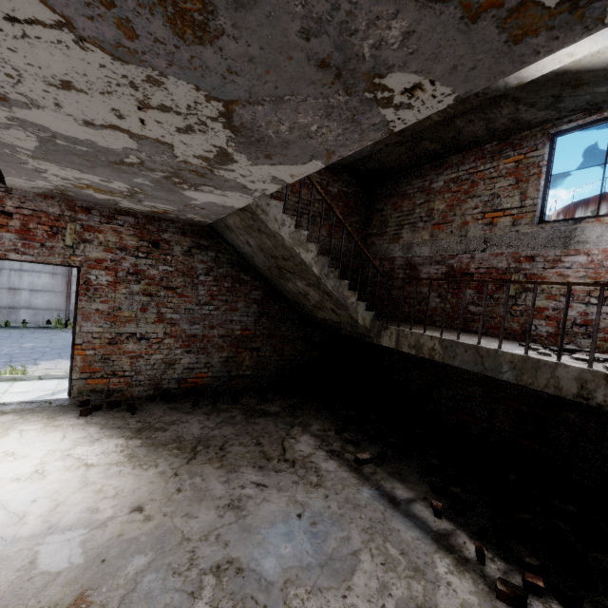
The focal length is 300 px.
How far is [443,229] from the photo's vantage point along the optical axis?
592cm

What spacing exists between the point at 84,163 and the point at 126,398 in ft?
12.9

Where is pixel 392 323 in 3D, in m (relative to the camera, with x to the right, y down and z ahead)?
(1.62, 0.35, 5.53)

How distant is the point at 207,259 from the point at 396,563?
5120 mm

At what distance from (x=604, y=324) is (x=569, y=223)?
56.7 inches

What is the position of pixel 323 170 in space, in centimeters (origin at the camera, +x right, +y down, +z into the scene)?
(44, -303, 690)

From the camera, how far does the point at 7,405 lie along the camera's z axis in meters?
4.60

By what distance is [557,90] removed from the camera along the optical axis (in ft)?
12.7

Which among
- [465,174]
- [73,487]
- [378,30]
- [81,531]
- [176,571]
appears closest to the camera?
[378,30]

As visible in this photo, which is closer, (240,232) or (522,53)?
(522,53)

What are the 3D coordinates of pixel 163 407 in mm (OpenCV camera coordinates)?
(-2370, 1743, 5141)

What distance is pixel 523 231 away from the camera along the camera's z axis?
15.5 ft

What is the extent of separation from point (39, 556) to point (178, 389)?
3436mm

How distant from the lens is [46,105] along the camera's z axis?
1919 mm

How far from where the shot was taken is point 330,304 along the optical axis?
5.12 meters

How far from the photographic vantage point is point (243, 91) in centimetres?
155

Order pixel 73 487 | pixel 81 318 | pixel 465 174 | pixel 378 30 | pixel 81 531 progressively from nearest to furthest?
pixel 378 30
pixel 81 531
pixel 73 487
pixel 81 318
pixel 465 174

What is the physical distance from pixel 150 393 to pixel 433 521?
4759mm

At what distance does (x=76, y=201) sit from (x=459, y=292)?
653cm

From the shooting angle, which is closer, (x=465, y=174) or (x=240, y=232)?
(x=240, y=232)

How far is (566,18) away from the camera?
38.9 inches

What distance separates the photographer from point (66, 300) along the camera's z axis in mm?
16406
